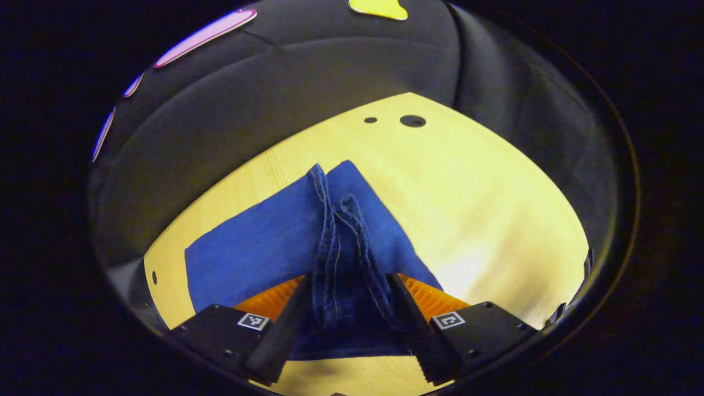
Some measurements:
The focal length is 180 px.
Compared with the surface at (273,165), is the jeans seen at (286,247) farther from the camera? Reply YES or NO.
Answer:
NO.
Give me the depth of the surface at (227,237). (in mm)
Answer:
In this image, the depth of the surface at (227,237) is roughly 205 millimetres.
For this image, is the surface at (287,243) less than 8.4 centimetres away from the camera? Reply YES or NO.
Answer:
NO.
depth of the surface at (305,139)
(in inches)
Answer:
The depth of the surface at (305,139) is 11.5 inches.
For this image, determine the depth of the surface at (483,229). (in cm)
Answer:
The distance from the camera to the surface at (483,229) is 17.0 centimetres.
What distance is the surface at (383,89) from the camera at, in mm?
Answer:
Along the camera's viewing axis, the surface at (383,89) is 303 millimetres out.
